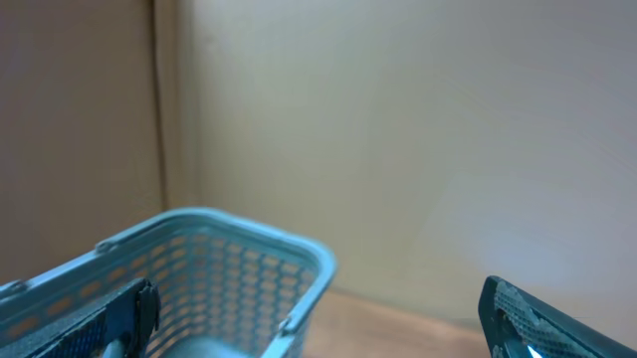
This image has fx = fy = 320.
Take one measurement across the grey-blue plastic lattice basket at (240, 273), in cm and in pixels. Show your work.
Real size ≈ 34.4 cm
Edge pixels: (25, 282), (328, 282)
Size in pixels = 328 - 25 = 303 px
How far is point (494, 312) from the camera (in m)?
0.086
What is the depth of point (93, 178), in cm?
57.1
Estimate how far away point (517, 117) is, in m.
0.594
